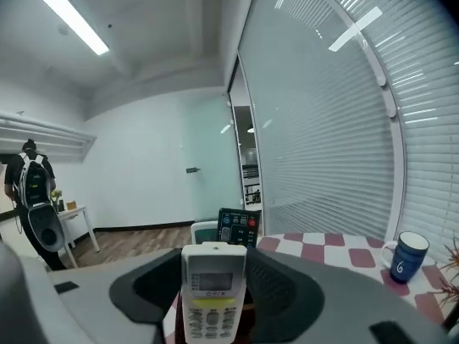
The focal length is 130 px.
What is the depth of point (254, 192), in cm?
257.3
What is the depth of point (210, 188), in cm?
220.2
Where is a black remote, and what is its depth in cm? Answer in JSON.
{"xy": [239, 226], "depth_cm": 13.7}
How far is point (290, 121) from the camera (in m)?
0.66
